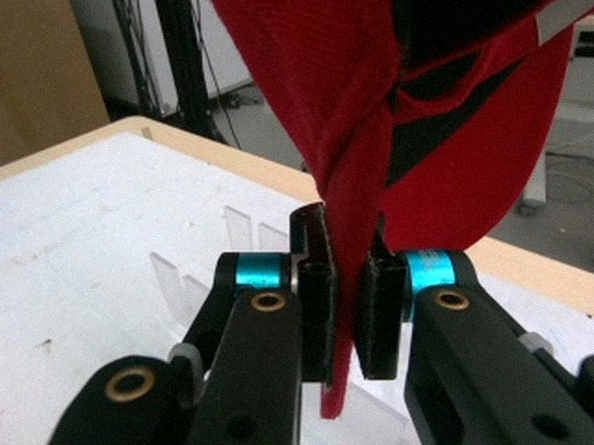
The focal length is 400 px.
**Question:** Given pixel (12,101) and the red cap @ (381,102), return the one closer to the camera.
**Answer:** The red cap @ (381,102) is closer.

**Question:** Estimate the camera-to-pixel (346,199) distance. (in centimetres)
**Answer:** It's roughly 8.3 cm from the lens.

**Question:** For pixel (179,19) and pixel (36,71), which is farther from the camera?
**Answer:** Pixel (36,71) is the farther one.

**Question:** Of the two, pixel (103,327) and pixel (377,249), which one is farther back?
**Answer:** pixel (103,327)

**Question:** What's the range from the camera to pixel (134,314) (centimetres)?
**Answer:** 30.5 cm from the camera.

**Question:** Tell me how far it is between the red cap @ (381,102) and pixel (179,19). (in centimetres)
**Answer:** Estimated: 142.5 cm.

